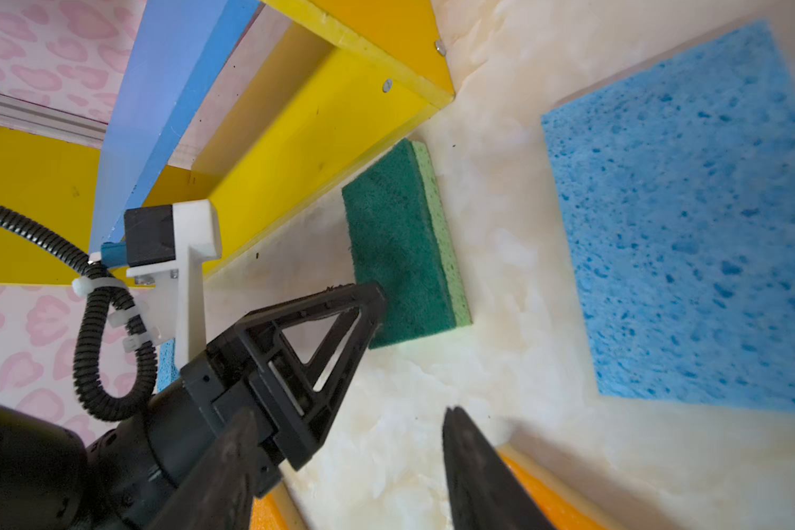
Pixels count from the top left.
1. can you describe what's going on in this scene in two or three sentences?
a black robot arm with a cable looped along it reaches in from the left, its gripper right by a scrubbing sponge on a pale, marbled surface. more sponges lie around it, and a brightly painted frame stands behind. the blurry fingers of another gripper show at the bottom edge.
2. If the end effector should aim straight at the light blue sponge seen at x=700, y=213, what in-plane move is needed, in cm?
Right 13 centimetres, up 3 centimetres
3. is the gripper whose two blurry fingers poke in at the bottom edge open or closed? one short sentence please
it's open, with a clear gap between the two fingers.
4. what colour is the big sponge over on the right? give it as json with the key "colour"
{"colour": "blue"}
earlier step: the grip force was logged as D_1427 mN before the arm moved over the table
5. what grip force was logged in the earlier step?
D_1427 mN
